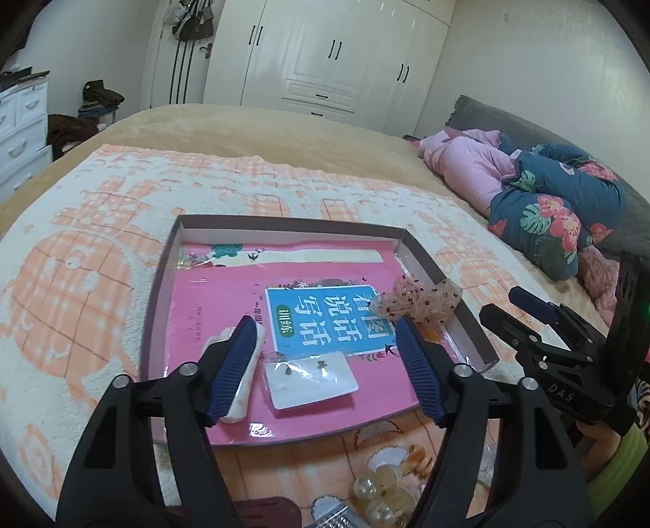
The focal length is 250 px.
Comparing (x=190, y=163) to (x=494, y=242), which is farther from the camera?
(x=494, y=242)

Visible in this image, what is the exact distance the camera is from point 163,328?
0.168 meters

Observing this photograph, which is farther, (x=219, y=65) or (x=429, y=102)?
(x=429, y=102)

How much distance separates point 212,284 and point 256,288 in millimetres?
44

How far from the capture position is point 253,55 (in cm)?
173.2

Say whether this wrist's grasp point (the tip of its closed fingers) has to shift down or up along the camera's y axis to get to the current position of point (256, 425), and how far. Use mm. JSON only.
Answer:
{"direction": "down", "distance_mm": 81}

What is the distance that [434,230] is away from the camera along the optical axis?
1.492 ft

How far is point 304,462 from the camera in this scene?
12.8 centimetres

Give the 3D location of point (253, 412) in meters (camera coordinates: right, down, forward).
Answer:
(-0.050, 0.109, 0.148)

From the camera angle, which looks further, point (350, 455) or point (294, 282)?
point (294, 282)

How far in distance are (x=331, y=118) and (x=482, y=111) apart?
1523 mm

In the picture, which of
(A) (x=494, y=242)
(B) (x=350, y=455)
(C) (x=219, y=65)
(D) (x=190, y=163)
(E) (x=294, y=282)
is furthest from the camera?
(C) (x=219, y=65)

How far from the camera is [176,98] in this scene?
2145 millimetres

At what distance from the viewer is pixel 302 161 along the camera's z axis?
1.935 ft

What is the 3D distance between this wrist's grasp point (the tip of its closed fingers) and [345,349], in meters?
0.094

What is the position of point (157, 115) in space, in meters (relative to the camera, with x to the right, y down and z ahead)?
(-0.752, -0.642, 0.797)

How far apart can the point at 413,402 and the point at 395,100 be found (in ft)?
9.568

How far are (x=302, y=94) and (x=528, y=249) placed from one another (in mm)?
2408

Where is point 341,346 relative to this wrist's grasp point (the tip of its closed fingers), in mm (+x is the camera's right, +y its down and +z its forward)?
(16, 43, 82)

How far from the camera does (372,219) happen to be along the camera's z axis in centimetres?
41.1

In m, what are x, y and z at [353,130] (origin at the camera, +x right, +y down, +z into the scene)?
(0.169, -0.743, 1.318)

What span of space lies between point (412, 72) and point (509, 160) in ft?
7.508

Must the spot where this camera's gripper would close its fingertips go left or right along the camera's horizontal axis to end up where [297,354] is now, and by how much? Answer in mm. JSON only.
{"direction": "left", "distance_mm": 22}

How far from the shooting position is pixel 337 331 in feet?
0.731

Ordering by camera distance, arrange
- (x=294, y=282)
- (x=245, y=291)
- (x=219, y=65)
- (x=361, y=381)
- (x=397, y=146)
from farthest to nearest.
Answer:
1. (x=219, y=65)
2. (x=397, y=146)
3. (x=294, y=282)
4. (x=245, y=291)
5. (x=361, y=381)

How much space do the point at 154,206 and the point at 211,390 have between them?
13.07 inches

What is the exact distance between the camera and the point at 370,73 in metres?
2.063
